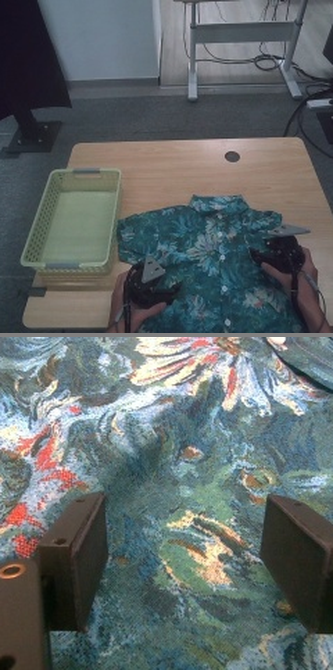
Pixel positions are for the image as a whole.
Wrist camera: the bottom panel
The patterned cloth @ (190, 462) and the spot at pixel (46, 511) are 2.5 inches apart.
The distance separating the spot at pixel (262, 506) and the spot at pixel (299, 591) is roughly 2.0 inches.
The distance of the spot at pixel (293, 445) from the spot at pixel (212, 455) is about 1.6 inches.
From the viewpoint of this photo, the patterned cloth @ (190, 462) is 5.2 inches away.
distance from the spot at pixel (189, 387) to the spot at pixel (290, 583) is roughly 4.3 inches
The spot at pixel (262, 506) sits 4.8 inches from the camera.
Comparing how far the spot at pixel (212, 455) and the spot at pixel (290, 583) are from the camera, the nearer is the spot at pixel (290, 583).
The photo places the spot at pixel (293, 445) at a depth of 5.6 inches.
